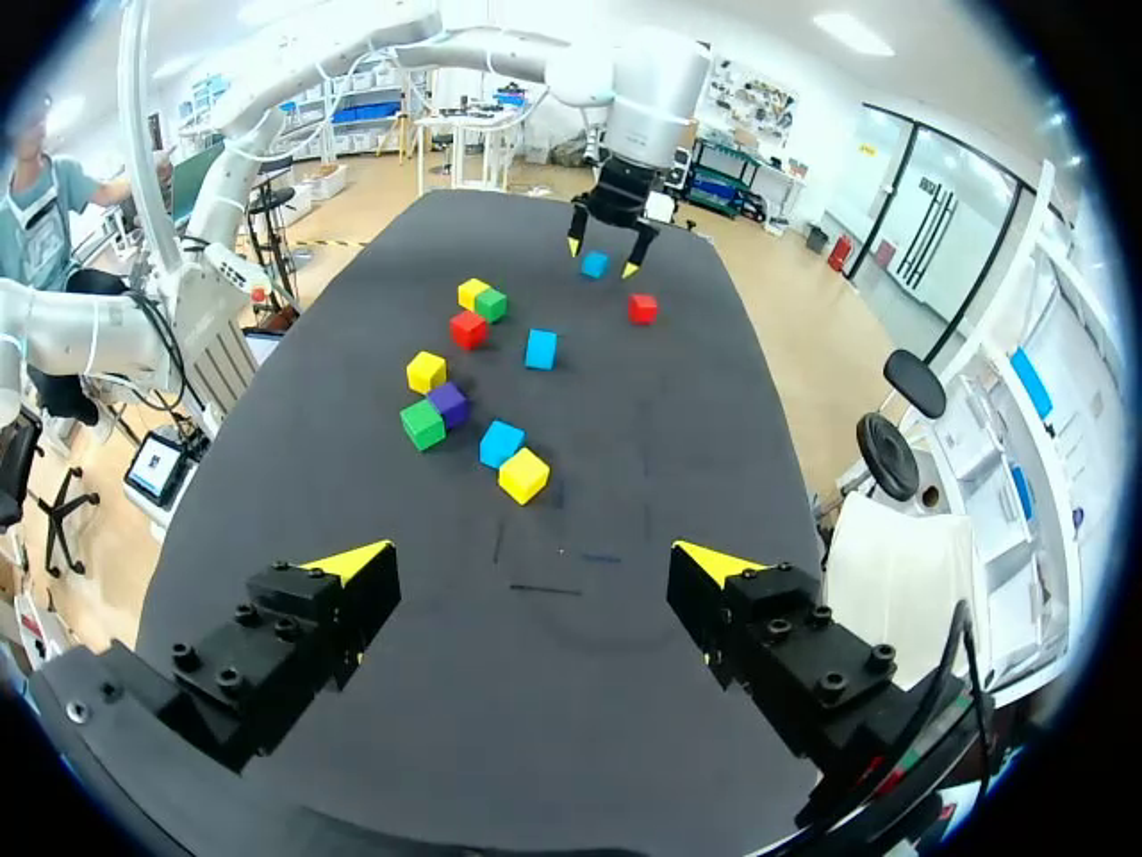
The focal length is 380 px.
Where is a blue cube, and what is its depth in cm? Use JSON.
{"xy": [502, 441], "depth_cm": 32.4}
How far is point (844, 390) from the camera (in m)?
1.778
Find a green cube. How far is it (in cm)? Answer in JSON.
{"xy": [422, 424], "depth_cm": 32.3}
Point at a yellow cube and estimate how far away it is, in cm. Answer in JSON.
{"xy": [525, 474], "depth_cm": 30.7}
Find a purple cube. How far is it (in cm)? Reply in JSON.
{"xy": [450, 402], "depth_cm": 34.1}
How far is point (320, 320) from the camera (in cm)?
43.4
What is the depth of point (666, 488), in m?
0.352
